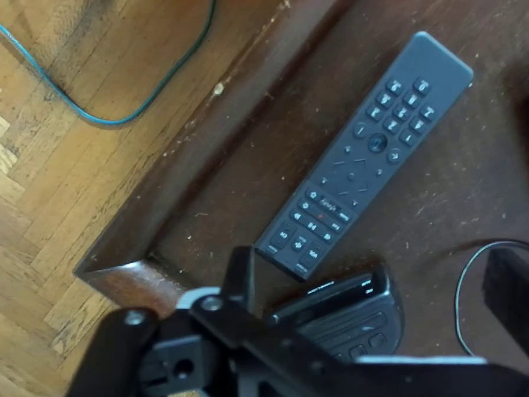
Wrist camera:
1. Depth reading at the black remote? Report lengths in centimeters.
27.6 centimetres
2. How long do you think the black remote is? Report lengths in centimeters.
17.5 centimetres
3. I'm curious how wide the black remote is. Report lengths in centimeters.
4.5 centimetres
